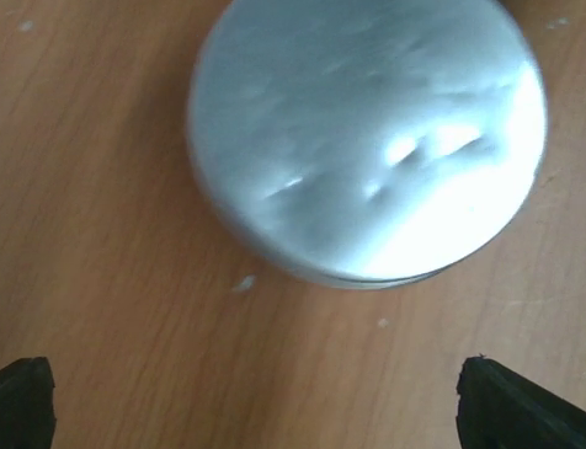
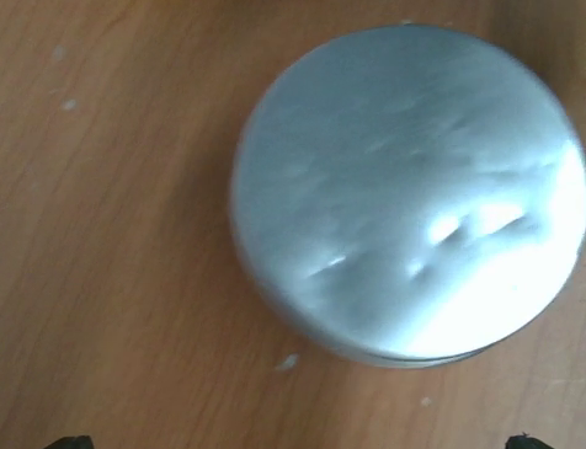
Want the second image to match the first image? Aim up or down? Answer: down
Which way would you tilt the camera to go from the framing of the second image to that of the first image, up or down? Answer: down
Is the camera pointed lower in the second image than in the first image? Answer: no
